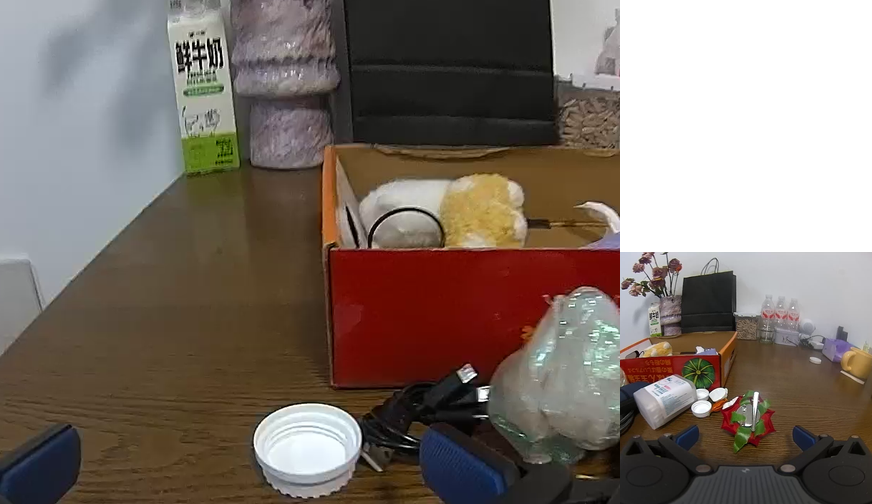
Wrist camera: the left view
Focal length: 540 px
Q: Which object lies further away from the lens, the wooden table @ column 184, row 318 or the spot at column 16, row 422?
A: The wooden table @ column 184, row 318 is more distant.
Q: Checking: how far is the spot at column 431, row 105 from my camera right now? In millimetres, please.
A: Close to 626 mm.
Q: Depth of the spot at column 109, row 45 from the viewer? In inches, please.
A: About 28.7 in.
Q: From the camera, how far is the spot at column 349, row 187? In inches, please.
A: The spot at column 349, row 187 sits about 16.4 in away.
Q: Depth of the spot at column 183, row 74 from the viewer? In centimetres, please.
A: Roughly 64.1 cm.
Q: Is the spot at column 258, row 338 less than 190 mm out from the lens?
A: No.
